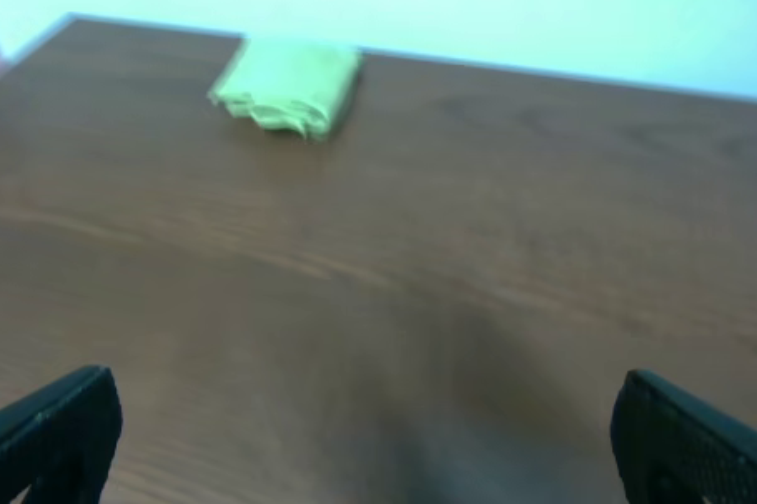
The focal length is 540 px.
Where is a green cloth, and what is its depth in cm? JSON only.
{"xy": [282, 87], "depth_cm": 53.2}
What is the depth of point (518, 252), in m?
0.44
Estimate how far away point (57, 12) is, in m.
0.74
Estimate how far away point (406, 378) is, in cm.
36.3
